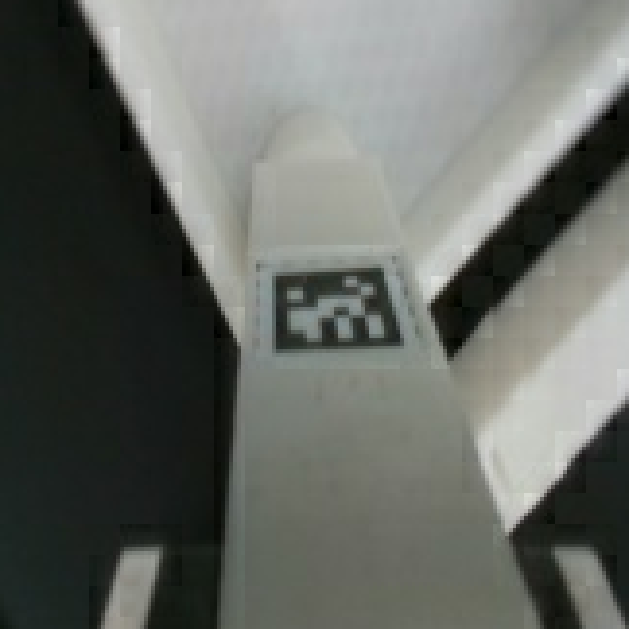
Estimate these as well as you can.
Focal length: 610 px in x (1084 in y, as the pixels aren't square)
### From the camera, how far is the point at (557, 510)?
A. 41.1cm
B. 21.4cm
B. 21.4cm

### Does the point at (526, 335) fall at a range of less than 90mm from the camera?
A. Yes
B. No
B. No

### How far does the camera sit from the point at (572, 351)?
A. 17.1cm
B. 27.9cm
A. 17.1cm

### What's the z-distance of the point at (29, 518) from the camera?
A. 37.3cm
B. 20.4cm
B. 20.4cm

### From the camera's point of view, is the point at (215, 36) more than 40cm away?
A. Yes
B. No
B. No

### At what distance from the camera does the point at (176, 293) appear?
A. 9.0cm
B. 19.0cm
B. 19.0cm

